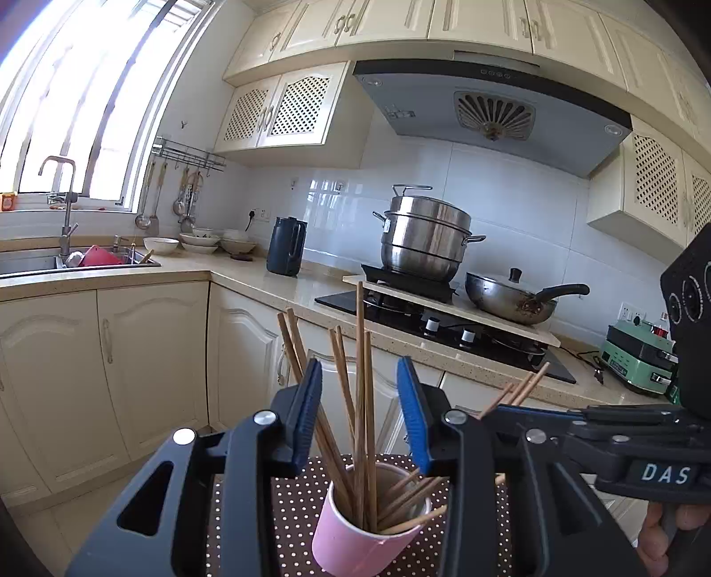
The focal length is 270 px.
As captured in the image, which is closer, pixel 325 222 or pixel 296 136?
pixel 296 136

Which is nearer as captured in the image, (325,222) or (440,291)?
(440,291)

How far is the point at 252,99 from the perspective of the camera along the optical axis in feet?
3.509

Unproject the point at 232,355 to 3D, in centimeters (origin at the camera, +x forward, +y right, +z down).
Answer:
(88.5, -44.5, 20.9)

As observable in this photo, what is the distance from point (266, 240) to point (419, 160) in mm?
909

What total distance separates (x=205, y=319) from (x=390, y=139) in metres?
1.106

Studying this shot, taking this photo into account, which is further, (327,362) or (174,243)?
(174,243)

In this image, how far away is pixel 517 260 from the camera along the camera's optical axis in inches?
37.82

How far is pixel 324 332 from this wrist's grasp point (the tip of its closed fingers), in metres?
0.591

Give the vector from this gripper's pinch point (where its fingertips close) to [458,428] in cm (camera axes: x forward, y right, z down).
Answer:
(-5.8, 3.1, 0.6)

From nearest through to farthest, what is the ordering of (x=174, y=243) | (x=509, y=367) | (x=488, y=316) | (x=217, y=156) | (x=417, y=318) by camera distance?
(x=509, y=367), (x=488, y=316), (x=417, y=318), (x=174, y=243), (x=217, y=156)

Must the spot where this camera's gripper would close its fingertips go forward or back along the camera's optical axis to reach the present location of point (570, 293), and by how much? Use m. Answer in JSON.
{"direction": "forward", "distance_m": 0.331}

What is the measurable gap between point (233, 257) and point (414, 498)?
1243 millimetres

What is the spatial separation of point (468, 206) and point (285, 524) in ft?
3.761

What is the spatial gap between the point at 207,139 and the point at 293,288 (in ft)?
3.461

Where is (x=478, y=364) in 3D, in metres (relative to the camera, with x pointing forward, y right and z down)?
(0.564, 0.275, 0.153)

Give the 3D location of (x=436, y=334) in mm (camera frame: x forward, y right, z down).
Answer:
(705, 211, 101)

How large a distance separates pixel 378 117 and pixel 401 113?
0.956ft

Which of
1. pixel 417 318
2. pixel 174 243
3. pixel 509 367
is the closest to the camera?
pixel 509 367

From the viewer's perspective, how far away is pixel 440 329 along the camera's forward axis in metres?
0.754

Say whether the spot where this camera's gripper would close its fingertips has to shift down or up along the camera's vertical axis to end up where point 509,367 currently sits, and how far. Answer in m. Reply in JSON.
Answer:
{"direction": "down", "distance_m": 0.135}

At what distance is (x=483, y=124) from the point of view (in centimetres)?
76.9

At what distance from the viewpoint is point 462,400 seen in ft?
1.895

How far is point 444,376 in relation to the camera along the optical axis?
0.590 m

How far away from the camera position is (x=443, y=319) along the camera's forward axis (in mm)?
755

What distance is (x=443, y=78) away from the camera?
0.583 metres

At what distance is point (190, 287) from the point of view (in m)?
0.805
